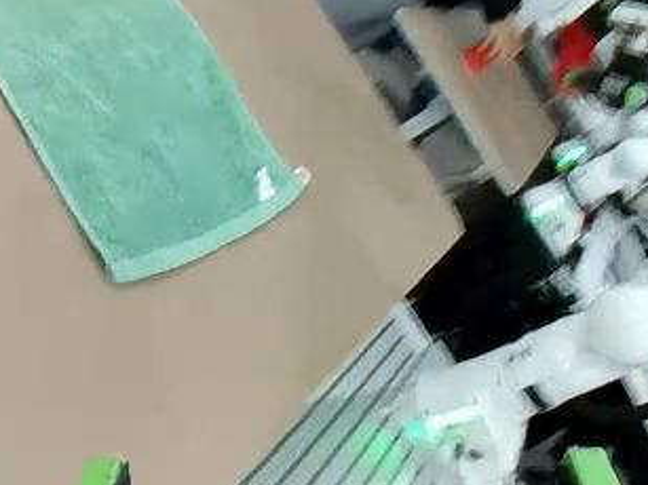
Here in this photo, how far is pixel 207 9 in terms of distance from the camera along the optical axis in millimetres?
908

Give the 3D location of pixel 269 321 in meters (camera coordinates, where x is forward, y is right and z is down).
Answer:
(0.703, -0.051, 0.073)

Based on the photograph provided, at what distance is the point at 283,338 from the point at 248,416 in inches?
4.37

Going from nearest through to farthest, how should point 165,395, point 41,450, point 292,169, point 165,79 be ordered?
point 41,450 → point 165,395 → point 165,79 → point 292,169

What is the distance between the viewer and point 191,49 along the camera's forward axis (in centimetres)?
82.8

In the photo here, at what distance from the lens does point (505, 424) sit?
1.046 m

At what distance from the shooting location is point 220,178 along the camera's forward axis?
75.1 centimetres

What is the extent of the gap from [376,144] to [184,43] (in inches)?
15.21

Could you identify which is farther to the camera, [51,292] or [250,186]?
[250,186]

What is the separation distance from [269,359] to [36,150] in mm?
271

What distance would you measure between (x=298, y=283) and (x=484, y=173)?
157.0 centimetres

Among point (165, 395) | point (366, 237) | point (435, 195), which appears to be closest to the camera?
point (165, 395)

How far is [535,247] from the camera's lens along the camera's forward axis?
81.22 inches

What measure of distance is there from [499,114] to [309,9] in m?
1.092

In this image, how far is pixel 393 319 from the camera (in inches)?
46.87

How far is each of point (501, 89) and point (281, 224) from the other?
1.692 meters

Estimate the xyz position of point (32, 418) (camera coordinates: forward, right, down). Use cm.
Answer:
(45.5, -18.6, 11.1)

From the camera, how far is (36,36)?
2.062 ft

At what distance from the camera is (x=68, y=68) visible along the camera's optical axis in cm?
64.6

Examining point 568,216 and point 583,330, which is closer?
point 583,330

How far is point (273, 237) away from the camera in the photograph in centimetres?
78.0

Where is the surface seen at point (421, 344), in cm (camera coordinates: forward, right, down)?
(121.8, 15.6, 16.5)

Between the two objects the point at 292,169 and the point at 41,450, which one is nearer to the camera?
the point at 41,450
